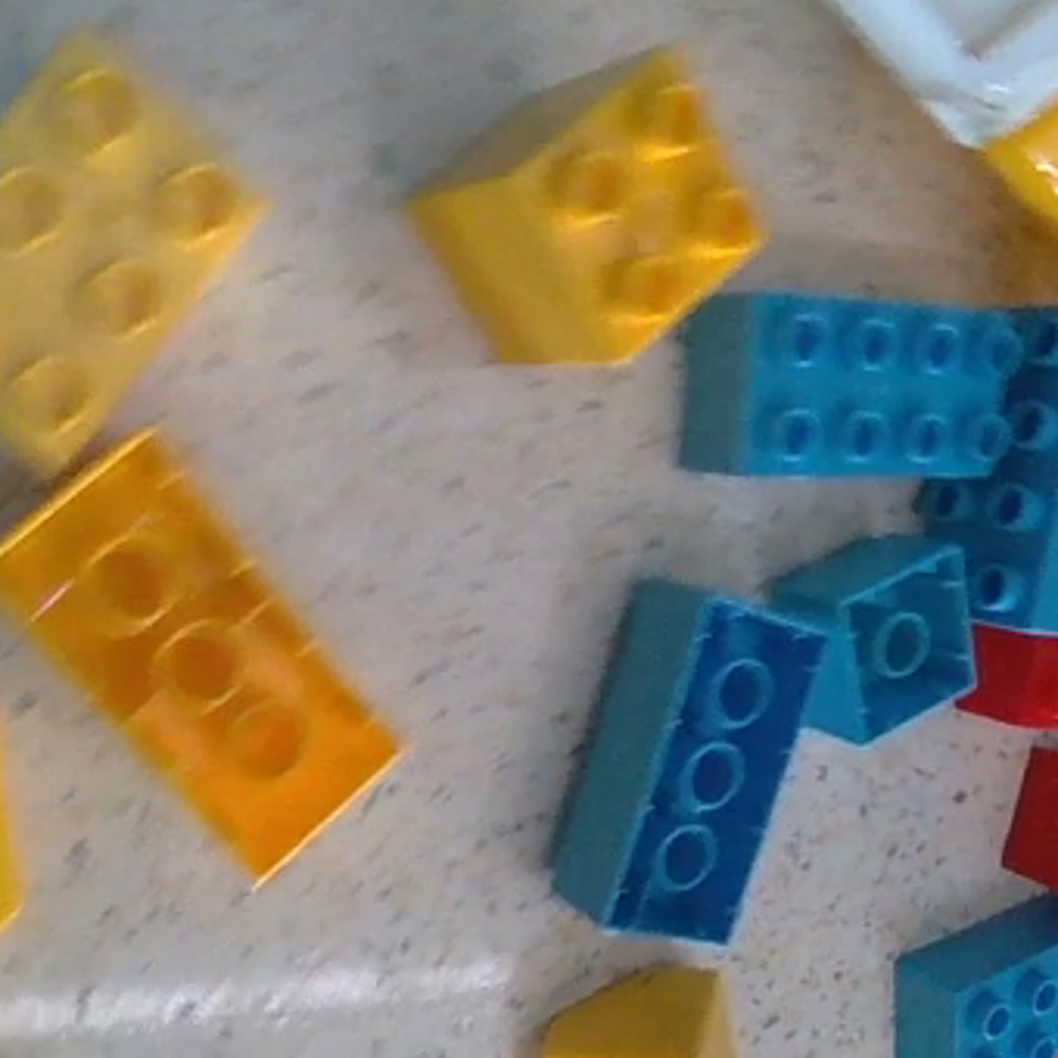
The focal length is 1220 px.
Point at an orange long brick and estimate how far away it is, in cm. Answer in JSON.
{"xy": [188, 651], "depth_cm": 17.5}
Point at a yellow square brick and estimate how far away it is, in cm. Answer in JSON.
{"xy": [63, 247], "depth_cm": 15.5}
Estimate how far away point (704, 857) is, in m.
0.227
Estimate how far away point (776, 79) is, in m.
0.218
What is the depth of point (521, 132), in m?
0.179
